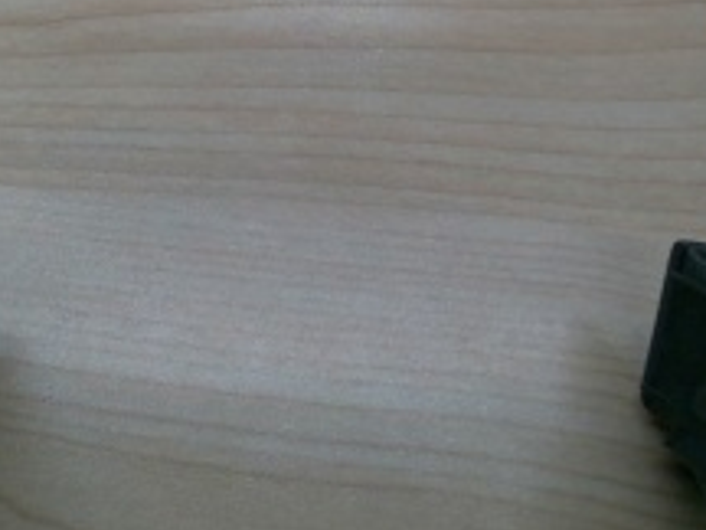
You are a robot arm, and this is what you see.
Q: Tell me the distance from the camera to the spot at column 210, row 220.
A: 132 mm
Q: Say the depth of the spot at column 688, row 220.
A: 143 mm
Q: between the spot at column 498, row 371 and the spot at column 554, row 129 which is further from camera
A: the spot at column 554, row 129
